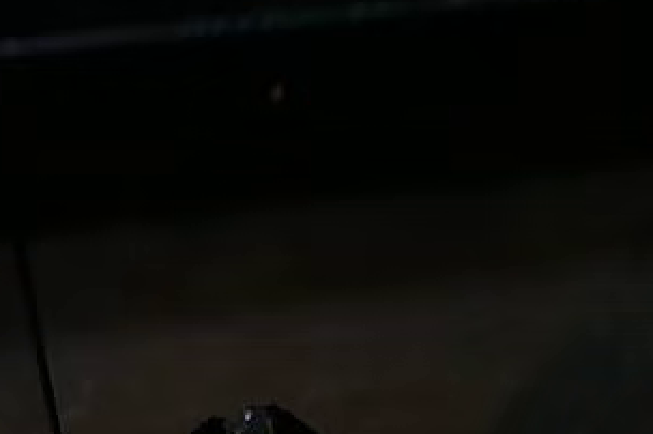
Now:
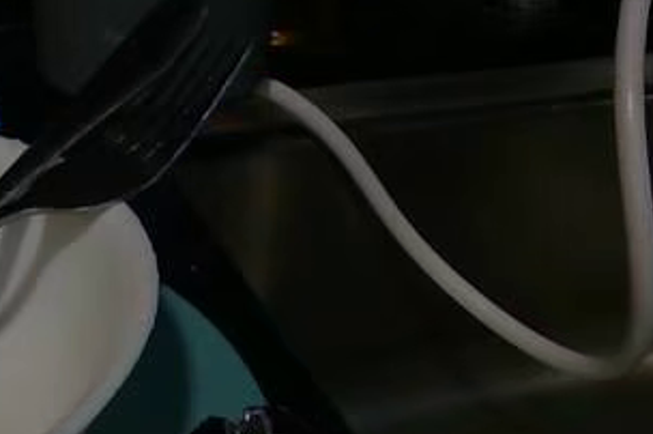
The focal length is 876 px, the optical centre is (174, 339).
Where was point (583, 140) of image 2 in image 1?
out of view
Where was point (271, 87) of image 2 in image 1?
out of view
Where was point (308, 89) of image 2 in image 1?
out of view
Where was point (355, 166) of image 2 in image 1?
out of view
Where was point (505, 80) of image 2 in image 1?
out of view
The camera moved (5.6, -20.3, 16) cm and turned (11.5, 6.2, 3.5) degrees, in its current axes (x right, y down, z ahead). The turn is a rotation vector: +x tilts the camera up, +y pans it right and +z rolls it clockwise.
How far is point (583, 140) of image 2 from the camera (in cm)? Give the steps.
Match in image 1: out of view, so can't triangulate
Depth by eye ≈ 48.6 cm
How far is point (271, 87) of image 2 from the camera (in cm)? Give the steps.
Match in image 1: out of view, so can't triangulate
Depth by eye ≈ 41.7 cm
